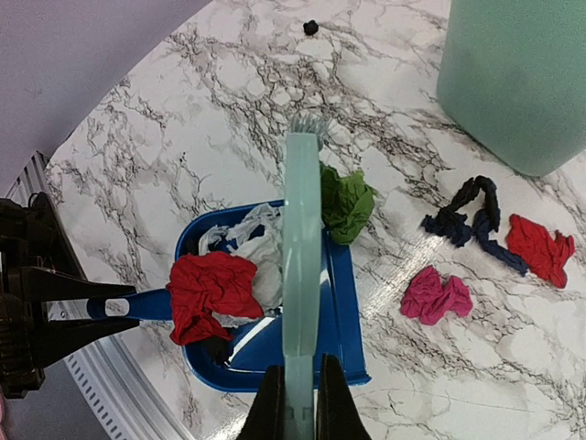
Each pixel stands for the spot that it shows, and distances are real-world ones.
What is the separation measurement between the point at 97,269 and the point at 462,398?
0.474 meters

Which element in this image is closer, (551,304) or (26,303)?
(26,303)

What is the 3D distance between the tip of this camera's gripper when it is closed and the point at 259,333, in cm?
10.0

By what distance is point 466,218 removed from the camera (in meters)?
0.285

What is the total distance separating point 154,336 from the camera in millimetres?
337

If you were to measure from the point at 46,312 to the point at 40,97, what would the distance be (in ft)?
1.601

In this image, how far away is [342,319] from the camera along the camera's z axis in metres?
0.198

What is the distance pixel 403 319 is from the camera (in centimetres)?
28.8

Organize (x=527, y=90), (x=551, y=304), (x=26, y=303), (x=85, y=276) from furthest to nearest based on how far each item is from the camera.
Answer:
1. (x=85, y=276)
2. (x=551, y=304)
3. (x=527, y=90)
4. (x=26, y=303)

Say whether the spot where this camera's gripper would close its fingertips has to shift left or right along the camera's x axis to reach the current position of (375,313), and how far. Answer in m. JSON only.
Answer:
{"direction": "right", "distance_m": 0.089}

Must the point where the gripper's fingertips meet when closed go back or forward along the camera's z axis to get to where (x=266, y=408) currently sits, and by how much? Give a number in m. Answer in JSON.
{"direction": "back", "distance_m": 0.025}

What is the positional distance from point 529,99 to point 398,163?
0.530 feet

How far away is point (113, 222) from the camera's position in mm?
395

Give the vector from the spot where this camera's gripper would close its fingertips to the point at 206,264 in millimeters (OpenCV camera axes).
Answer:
(-43, -27, 71)

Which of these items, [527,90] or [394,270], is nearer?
[527,90]

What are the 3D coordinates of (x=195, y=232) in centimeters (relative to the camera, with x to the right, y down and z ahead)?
(-5.8, 1.0, 19.8)

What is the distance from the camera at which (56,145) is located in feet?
1.718

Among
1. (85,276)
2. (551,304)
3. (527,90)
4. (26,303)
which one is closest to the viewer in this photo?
(26,303)

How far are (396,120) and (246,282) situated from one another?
282mm

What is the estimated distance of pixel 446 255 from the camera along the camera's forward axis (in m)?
0.295

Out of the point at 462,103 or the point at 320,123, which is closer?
the point at 462,103

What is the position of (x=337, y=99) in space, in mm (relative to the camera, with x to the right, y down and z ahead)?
(65, -146, 371)

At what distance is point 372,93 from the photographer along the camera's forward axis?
364 millimetres

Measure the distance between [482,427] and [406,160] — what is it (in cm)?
30.7

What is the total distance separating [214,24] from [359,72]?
277 millimetres

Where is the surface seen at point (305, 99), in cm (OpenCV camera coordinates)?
(2.5, -14.9, 38.0)

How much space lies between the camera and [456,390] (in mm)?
254
